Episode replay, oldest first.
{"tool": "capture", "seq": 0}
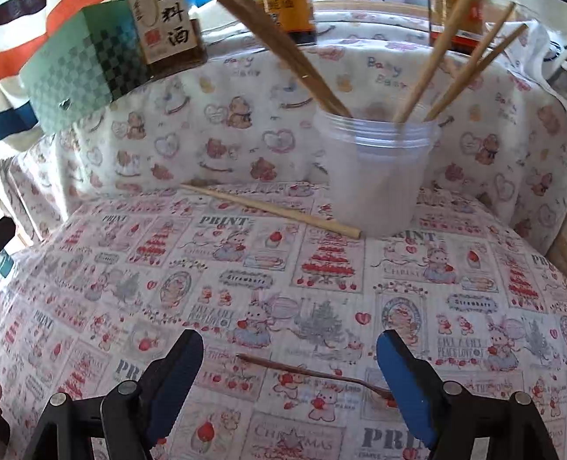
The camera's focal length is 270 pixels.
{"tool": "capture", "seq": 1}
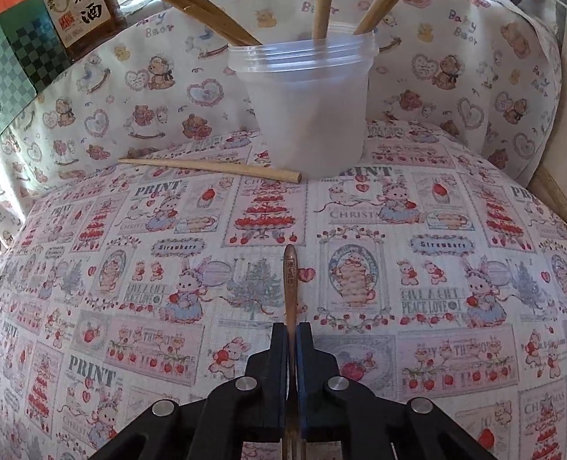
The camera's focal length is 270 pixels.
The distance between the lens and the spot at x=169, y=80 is 21cm.
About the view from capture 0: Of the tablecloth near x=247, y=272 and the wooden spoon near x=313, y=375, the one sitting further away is the tablecloth.
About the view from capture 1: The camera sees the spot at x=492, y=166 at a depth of 20cm.
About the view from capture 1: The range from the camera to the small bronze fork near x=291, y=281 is 14cm.
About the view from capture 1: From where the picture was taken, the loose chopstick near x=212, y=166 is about 22cm away.
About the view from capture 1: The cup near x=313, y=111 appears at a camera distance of 15cm.
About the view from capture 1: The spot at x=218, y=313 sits 14cm from the camera.
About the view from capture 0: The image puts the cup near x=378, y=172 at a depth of 18cm.
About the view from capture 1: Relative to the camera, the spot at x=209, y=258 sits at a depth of 17cm.
